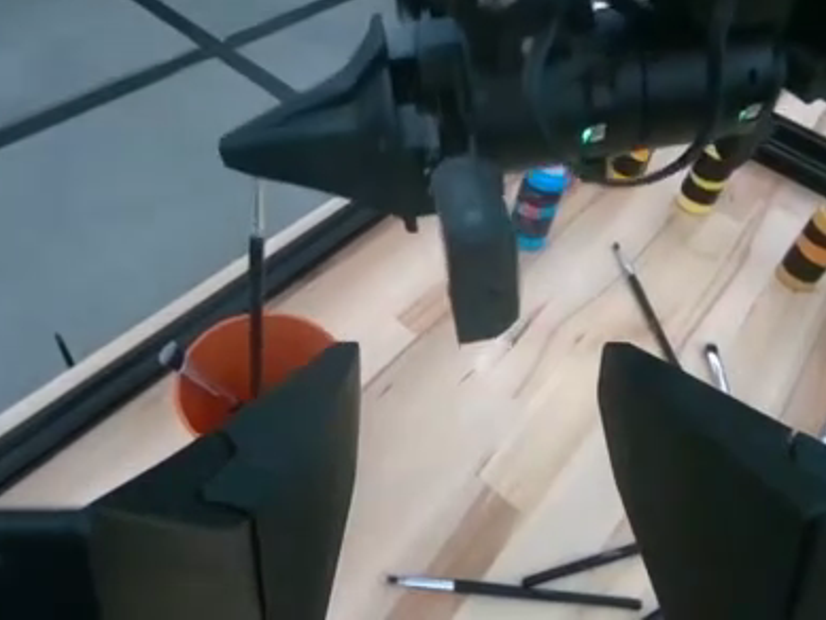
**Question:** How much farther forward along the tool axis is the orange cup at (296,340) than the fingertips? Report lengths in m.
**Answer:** 0.219 metres

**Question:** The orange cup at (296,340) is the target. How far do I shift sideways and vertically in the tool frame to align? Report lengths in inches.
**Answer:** 3.2 inches to the left, 4.4 inches down

